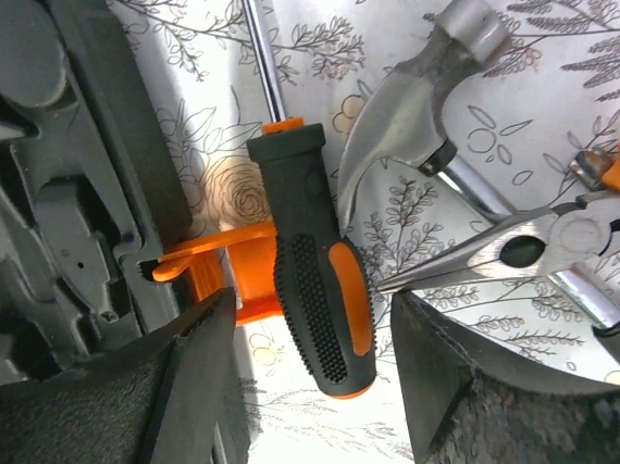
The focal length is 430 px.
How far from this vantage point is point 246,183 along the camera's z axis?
0.158 m

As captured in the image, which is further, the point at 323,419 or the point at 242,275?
the point at 323,419

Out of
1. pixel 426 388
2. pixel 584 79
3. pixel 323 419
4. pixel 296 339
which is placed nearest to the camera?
pixel 426 388

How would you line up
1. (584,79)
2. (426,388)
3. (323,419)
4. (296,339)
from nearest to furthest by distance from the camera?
1. (426,388)
2. (584,79)
3. (296,339)
4. (323,419)

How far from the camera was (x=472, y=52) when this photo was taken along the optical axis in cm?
11.0

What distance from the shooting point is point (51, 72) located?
0.137 meters

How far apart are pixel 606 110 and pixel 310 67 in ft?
0.290

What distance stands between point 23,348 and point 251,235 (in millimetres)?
135

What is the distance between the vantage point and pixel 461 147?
13.5 cm

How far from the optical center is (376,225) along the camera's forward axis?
15.3cm

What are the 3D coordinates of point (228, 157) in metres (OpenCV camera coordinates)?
(-0.029, -0.027, 0.156)

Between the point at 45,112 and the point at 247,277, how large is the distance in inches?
3.69

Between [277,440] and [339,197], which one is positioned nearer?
[339,197]

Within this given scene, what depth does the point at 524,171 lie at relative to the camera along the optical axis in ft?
0.438

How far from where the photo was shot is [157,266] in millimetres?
146

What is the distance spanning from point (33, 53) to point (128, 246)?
0.068 m

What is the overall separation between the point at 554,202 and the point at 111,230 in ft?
0.509

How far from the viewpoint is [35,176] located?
0.167 meters

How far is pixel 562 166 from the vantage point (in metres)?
0.130

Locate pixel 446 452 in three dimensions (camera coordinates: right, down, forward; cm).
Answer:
(2.8, 4.5, 8.4)

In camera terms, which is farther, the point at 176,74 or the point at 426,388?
the point at 176,74

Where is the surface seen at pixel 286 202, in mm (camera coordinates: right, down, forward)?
(-7, -9, 133)

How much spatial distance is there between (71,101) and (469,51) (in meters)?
0.129
